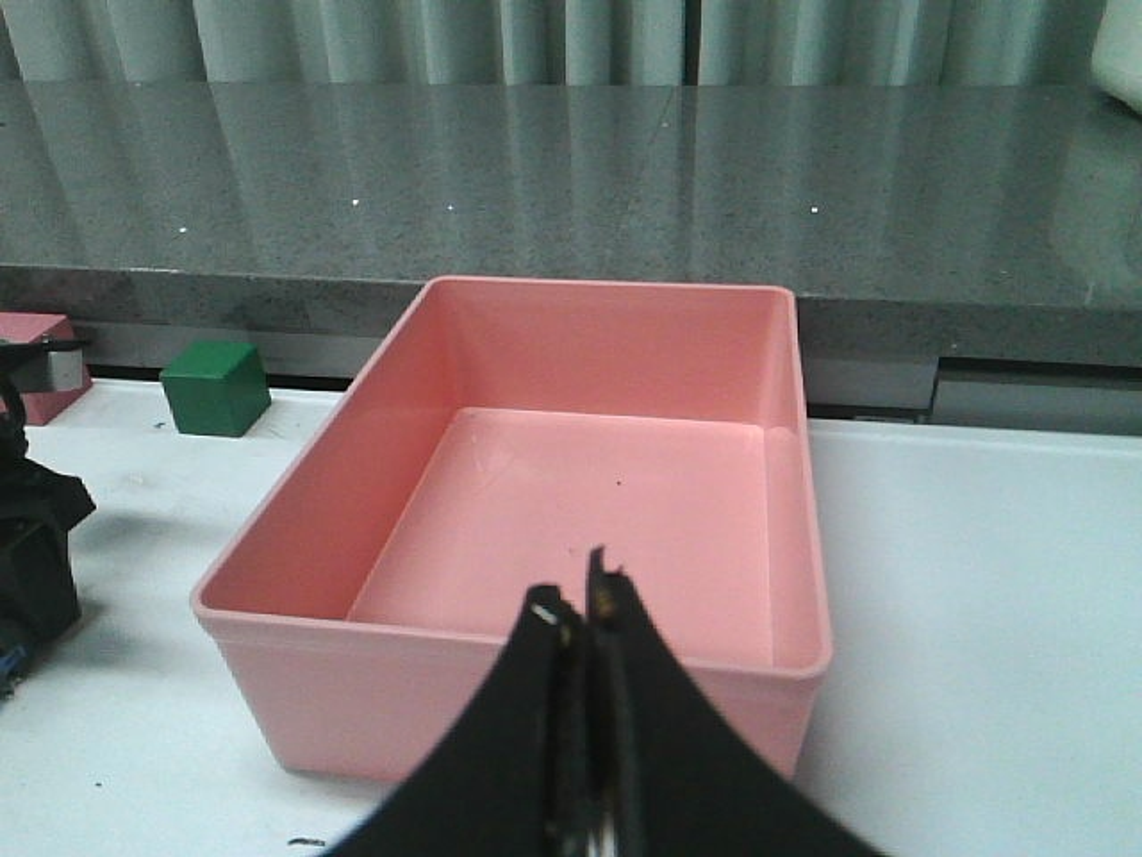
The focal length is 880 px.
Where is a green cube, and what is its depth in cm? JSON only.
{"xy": [216, 391], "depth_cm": 60.0}
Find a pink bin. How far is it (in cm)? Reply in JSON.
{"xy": [529, 424], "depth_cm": 61.1}
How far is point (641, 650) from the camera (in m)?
0.093
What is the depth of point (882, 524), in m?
0.516
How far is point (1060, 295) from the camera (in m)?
0.554
